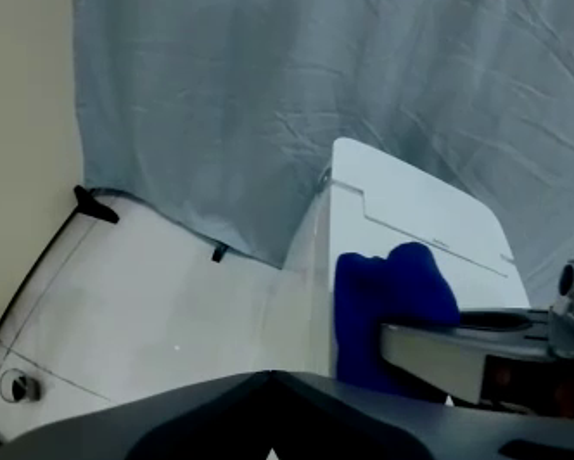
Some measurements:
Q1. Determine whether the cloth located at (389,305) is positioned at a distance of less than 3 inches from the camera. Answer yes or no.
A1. No.

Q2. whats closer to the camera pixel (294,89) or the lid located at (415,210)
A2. The lid located at (415,210).

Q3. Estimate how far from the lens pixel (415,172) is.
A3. 454 millimeters.

